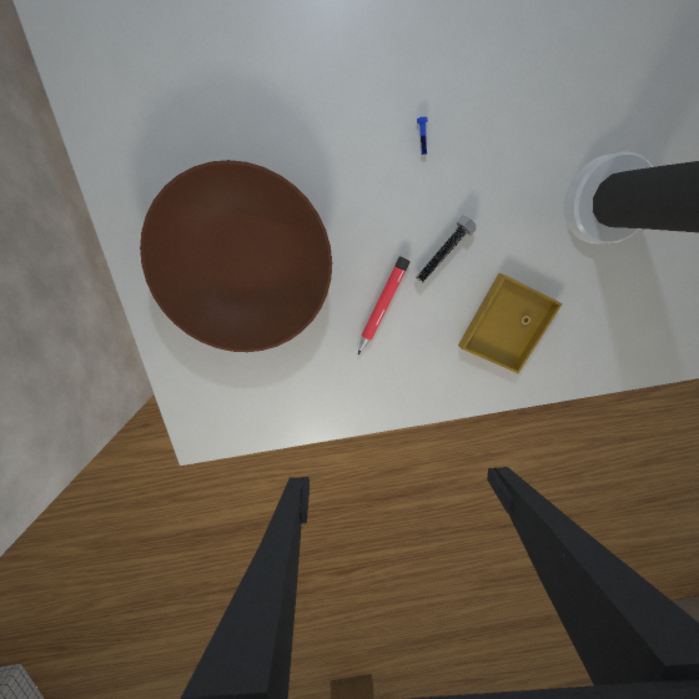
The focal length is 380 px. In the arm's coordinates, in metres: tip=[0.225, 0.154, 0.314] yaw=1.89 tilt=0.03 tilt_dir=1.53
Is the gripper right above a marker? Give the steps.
Marker: pixel (383, 301)
Where the gripper would land: (345, 302)
Offset right in the image: about 0.041 m
Offset up in the image: about 0.002 m
Image right, in the arm's axes = (cos(yaw), sin(yaw)) = (cos(1.89), sin(1.89)) = (-0.314, 0.949)
Image up, in the arm's axes = (-sin(yaw), cos(yaw)) = (-0.949, -0.314)
Move = offset right * image right + offset up * image up = 0.041 * (-0.314, 0.949) + 0.002 * (-0.949, -0.314) = (-0.015, 0.038) m
New position = tip + move = (0.225, 0.154) + (-0.015, 0.038) = (0.210, 0.192) m
Length of the move = sqrt((-0.015)^2 + 0.038^2) = 0.041 m
Lined up (within 0.02 m)? 0.041 >= 0.02, so no
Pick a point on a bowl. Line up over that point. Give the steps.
Bowl: pixel (236, 256)
Where the gripper would land: (345, 302)
Offset right in the image: about -0.114 m
Offset up in the image: about 0.054 m
Image right, in the arm's axes = (cos(yaw), sin(yaw)) = (cos(1.89), sin(1.89)) = (-0.314, 0.949)
Image up, in the arm's axes = (-sin(yaw), cos(yaw)) = (-0.949, -0.314)
Move = offset right * image right + offset up * image up = -0.114 * (-0.314, 0.949) + 0.054 * (-0.949, -0.314) = (-0.015, -0.125) m
New position = tip + move = (0.225, 0.154) + (-0.015, -0.125) = (0.210, 0.029) m
Length of the move = sqrt((-0.015)^2 + (-0.125)^2) = 0.126 m
Lined up before moving (within 0.02 m)? 0.126 >= 0.02, so no
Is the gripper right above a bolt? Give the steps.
Bolt: pixel (448, 246)
Where the gripper would land: (345, 302)
Offset right in the image: about 0.111 m
Offset up in the image: about 0.058 m
Image right, in the arm's axes = (cos(yaw), sin(yaw)) = (cos(1.89), sin(1.89)) = (-0.314, 0.949)
Image up, in the arm's axes = (-sin(yaw), cos(yaw)) = (-0.949, -0.314)
Move = offset right * image right + offset up * image up = 0.111 * (-0.314, 0.949) + 0.058 * (-0.949, -0.314) = (-0.090, 0.087) m
New position = tip + move = (0.225, 0.154) + (-0.090, 0.087) = (0.135, 0.241) m
Length of the move = sqrt((-0.090)^2 + 0.087^2) = 0.125 m
Lined up (within 0.02 m)? 0.125 >= 0.02, so no
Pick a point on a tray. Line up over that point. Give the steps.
Tray: pixel (503, 325)
Where the gripper would land: (345, 302)
Offset right in the image: about 0.185 m
Offset up in the image: about -0.035 m
Image right, in the arm's axes = (cos(yaw), sin(yaw)) = (cos(1.89), sin(1.89)) = (-0.314, 0.949)
Image up, in the arm's axes = (-sin(yaw), cos(yaw)) = (-0.949, -0.314)
Move = offset right * image right + offset up * image up = 0.185 * (-0.314, 0.949) + (-0.035) * (-0.949, -0.314) = (-0.025, 0.187) m
New position = tip + move = (0.225, 0.154) + (-0.025, 0.187) = (0.200, 0.341) m
Length of the move = sqrt((-0.025)^2 + 0.187^2) = 0.189 m
Lined up before moving (within 0.02 m)? 0.189 >= 0.02, so no
